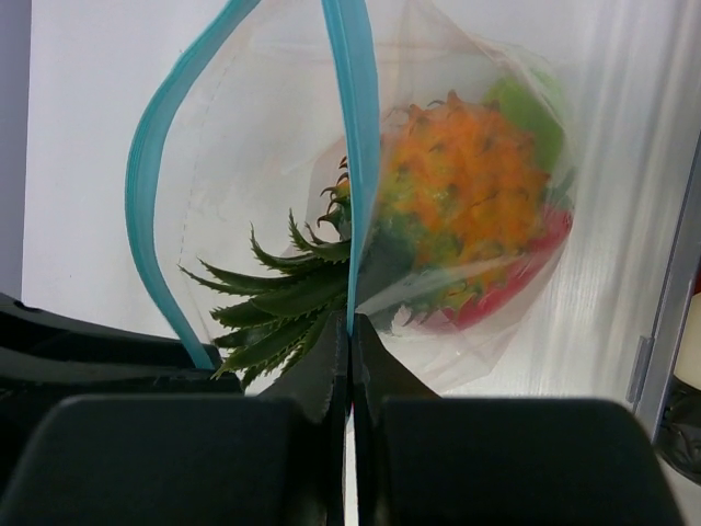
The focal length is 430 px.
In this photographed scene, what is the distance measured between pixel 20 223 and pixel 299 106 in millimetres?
441

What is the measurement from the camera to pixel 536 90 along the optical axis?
0.30 m

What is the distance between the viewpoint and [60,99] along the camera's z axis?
509 millimetres

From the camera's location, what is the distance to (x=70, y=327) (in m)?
0.16

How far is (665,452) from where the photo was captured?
0.807ft

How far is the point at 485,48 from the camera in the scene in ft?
1.05

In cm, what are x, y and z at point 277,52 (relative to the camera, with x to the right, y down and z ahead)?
(-6.6, -18.4, 36.3)

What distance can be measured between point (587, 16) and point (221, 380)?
1.077 feet

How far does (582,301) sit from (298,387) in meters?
0.28

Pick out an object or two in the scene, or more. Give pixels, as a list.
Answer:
- blue zipper [353, 110]
- toy pineapple [466, 203]

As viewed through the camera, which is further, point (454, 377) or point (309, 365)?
point (454, 377)

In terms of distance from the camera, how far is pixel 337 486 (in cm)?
6.3

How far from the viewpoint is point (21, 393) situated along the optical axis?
119 mm

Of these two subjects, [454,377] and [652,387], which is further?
[454,377]

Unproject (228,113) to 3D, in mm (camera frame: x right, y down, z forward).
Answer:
(-115, -140, 389)

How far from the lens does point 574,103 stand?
0.30m

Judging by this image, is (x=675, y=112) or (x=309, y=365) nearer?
(x=309, y=365)

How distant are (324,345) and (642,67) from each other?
303 millimetres
